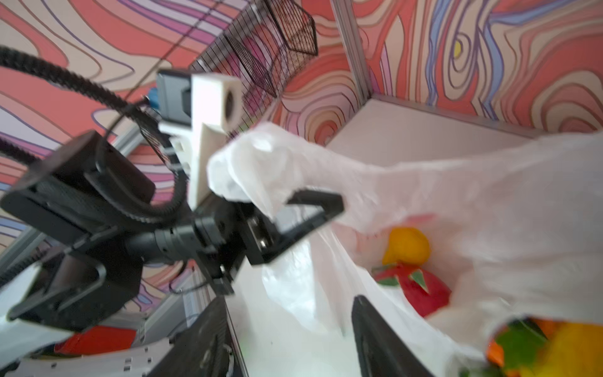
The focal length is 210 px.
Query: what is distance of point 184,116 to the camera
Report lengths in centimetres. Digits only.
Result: 13.7
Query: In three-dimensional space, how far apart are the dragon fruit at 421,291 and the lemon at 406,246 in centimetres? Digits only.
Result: 7.0
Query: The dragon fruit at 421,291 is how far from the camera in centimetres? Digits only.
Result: 28.7
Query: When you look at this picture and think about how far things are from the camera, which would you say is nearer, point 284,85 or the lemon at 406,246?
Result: lemon at 406,246
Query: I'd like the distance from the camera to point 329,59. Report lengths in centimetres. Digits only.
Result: 62.2
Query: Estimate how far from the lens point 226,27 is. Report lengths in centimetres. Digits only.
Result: 44.7
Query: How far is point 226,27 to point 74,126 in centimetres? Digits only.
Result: 35.4
